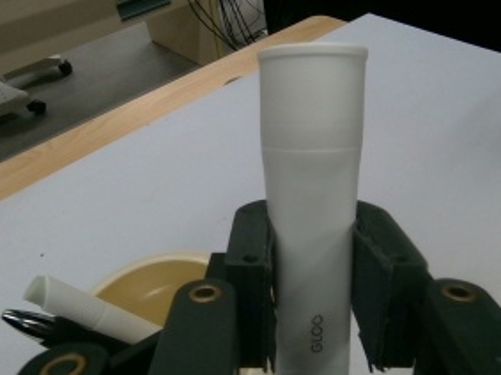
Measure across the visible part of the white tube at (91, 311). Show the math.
Real size ≈ 1.2 cm
Edges: (85, 326), (98, 297)
Size in the image = sqrt((98 - 85)^2 + (326 - 297)^2) = 32 px
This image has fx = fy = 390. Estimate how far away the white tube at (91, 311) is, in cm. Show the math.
Depth = focal length * real size / size in the image = 390 * 1.2 / 32 = 14.6 cm
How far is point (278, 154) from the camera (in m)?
0.086
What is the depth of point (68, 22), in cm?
124.1
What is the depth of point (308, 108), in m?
0.080
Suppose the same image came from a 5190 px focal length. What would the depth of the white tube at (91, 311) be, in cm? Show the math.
Depth = focal length * real size / size in the image = 5190 * 1.2 / 32 = 194.6 cm
